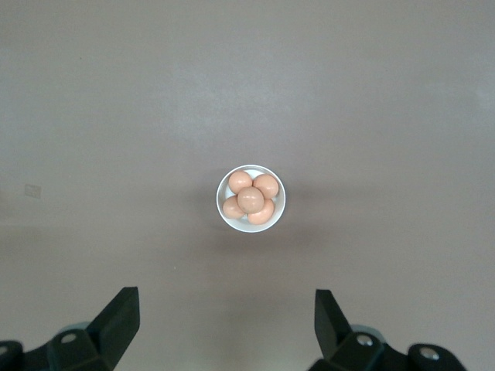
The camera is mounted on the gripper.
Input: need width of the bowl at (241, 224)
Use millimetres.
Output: roughly 121 mm
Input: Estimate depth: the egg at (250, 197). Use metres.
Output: 0.495 m, roughly.
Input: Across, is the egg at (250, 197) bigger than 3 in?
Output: Nope
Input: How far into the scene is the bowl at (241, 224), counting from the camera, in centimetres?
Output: Around 53.4 cm.
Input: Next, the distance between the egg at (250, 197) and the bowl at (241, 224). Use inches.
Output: My estimate is 2.5 in.
